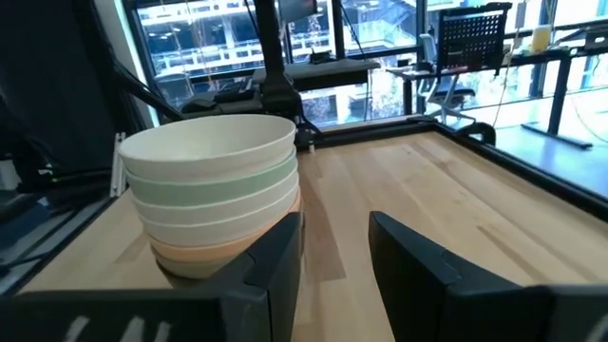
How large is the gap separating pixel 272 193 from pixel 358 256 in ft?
0.611

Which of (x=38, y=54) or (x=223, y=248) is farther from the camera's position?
(x=38, y=54)

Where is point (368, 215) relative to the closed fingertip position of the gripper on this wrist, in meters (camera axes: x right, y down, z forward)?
(0.076, 0.046, 0.350)

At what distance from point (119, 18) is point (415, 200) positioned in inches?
132.83

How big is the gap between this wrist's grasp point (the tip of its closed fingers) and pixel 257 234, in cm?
14.7

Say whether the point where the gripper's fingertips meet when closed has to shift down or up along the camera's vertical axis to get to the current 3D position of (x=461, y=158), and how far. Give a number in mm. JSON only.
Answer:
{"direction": "up", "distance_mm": 45}

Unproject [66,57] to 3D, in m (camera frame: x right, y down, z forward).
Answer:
(-1.874, -0.877, 2.356)

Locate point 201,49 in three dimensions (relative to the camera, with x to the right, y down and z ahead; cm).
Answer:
(-113.5, -128.2, 324.8)

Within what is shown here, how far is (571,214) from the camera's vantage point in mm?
397

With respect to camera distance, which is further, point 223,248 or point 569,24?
point 569,24

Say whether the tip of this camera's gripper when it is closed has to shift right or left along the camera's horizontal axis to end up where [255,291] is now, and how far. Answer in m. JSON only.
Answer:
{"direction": "left", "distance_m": 0.020}

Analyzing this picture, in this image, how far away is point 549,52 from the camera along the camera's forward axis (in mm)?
2487

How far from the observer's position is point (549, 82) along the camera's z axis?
11.504 ft

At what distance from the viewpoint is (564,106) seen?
335.9cm

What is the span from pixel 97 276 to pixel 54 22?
2.800 m

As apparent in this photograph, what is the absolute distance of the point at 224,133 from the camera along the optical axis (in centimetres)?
32.7

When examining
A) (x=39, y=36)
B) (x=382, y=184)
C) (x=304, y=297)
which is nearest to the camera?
(x=304, y=297)

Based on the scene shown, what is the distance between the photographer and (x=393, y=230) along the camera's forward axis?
0.088 m

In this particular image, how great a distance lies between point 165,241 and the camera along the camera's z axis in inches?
9.17

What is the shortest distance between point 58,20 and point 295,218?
3.121 m

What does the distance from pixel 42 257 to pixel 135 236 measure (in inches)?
4.98

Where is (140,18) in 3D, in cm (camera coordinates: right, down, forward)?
(-170.8, -154.2, 309.0)

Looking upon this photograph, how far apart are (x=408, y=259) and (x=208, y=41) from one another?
360.5 cm

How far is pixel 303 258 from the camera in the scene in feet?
1.262

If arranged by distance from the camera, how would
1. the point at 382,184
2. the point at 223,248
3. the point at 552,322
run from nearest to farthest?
the point at 552,322
the point at 223,248
the point at 382,184

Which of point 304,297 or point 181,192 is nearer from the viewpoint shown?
point 181,192

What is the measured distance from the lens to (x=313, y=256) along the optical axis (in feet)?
1.277
